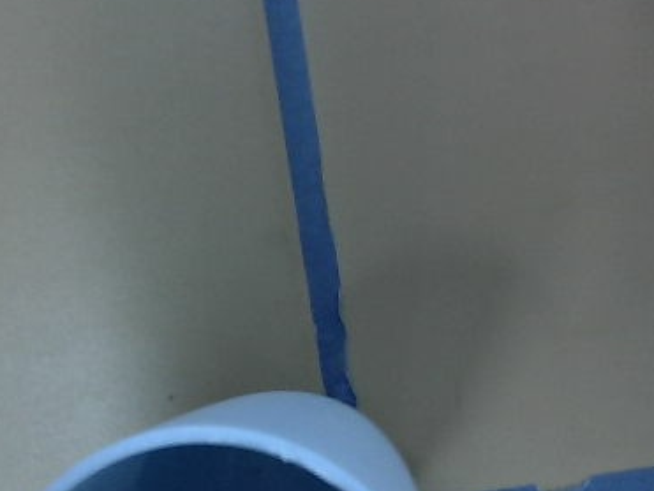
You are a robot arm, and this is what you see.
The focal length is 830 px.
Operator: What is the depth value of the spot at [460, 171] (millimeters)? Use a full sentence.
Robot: Looking through the camera, the spot at [460, 171] is about 238 mm away.
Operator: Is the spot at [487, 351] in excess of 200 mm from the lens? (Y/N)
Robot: Y
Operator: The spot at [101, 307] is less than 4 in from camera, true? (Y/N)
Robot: N
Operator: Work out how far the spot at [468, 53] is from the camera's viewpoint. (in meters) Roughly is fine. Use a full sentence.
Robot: The spot at [468, 53] sits 0.24 m from the camera.
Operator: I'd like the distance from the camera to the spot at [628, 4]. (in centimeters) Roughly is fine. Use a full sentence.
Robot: From the viewpoint of this photo, the spot at [628, 4] is 23 cm away.
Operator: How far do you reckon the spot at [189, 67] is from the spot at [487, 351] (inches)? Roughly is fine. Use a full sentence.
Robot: The Euclidean distance from the spot at [189, 67] to the spot at [487, 351] measures 5 in.
